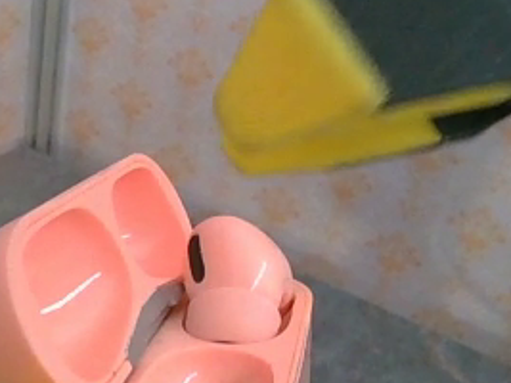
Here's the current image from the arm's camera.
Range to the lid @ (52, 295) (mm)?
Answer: 87 mm, roughly.
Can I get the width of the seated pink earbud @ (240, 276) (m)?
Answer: Around 0.015 m, I'd say.
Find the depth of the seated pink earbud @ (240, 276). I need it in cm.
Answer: Roughly 10.4 cm.
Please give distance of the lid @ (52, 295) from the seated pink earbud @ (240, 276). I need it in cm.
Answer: Estimated: 2.9 cm.
